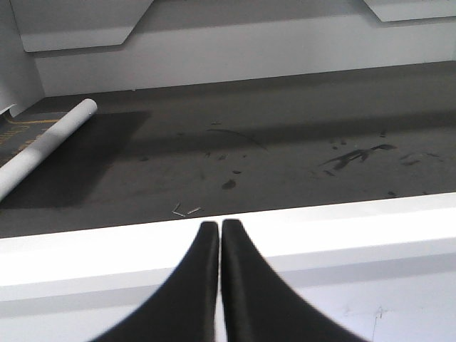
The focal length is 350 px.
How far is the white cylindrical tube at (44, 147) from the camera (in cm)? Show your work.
Actual size ≈ 3.0 cm
Opposite edges: (36, 139), (49, 153)
Apparent size = √((49 - 36)² + (153 - 139)²) = 19 px
Depth = focal length × actual size / apparent size = 350 × 3.0 / 19 = 55.3 cm
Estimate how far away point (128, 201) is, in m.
0.44
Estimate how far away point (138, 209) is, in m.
0.43
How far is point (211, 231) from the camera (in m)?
0.10
